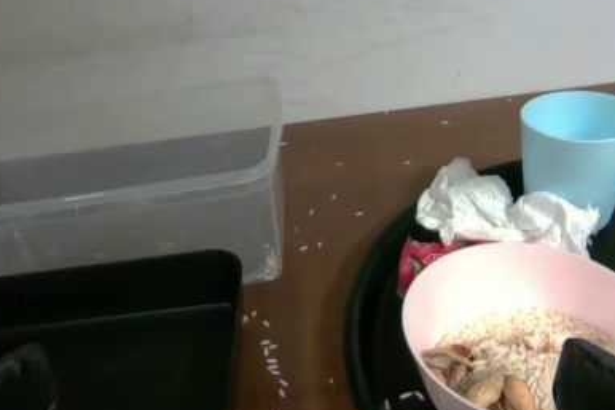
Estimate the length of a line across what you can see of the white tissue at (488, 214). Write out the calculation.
True span ≈ 12.0 cm
Endpoints: (426, 190), (586, 252)
Span in the image = √((586 − 426)² + (252 − 190)²) = 172 px
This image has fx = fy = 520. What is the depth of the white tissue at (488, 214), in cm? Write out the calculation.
Distance from the camera = focal length × true span ÷ span in the image = 520 × 12.0 ÷ 172 = 36.3 cm
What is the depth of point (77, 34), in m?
0.58
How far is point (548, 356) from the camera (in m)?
0.26
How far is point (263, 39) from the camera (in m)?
0.58
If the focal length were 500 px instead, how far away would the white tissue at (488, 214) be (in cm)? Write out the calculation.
Distance from the camera = focal length × true span ÷ span in the image = 500 × 12.0 ÷ 172 = 34.9 cm
